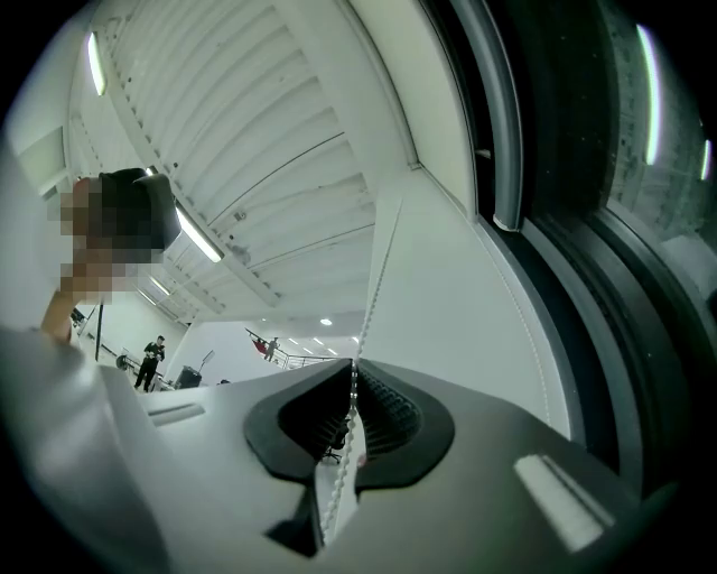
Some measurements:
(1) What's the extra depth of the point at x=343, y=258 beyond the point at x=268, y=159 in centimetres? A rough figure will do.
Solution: 64 centimeters
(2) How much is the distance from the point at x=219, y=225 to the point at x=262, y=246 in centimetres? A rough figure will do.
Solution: 57 centimeters
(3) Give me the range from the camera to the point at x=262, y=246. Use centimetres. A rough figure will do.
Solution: 164 centimeters
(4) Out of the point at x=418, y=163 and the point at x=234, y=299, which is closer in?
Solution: the point at x=418, y=163
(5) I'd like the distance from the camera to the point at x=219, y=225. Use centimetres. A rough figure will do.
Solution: 148 centimeters
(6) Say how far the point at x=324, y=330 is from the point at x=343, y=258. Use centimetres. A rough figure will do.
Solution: 269 centimeters
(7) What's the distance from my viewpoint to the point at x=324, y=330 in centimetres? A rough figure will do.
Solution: 385 centimeters
